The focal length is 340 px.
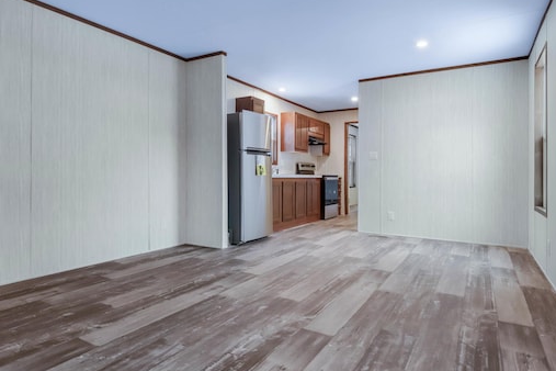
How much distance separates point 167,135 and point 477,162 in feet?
13.6

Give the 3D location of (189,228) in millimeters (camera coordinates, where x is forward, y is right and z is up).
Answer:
(4662, -1201, -586)

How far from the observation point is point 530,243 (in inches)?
163

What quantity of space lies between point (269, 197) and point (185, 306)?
110 inches

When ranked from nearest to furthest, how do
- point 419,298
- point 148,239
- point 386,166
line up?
1. point 419,298
2. point 148,239
3. point 386,166

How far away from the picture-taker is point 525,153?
4382 millimetres

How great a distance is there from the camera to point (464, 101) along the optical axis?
4722 millimetres

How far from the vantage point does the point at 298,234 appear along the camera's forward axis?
5428 millimetres

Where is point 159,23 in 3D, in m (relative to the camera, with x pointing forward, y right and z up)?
(3.54, -1.22, 1.67)

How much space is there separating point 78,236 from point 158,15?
7.60ft

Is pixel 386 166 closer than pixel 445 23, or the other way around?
pixel 445 23

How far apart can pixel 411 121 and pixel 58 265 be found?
4.75 meters

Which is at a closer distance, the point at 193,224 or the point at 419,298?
the point at 419,298

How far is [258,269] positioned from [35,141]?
2.34 m

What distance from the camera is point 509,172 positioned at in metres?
4.46

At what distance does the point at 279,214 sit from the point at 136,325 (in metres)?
3.72

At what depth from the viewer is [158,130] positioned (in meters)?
4.29

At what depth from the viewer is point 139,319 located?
221cm

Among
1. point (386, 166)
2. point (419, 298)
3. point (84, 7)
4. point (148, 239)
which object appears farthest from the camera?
point (386, 166)

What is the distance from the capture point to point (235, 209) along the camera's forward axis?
4.61m

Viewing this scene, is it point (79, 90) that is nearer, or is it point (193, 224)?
point (79, 90)

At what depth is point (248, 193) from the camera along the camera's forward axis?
4660 millimetres

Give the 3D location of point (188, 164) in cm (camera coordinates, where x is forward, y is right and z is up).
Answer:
(465, -121, 29)
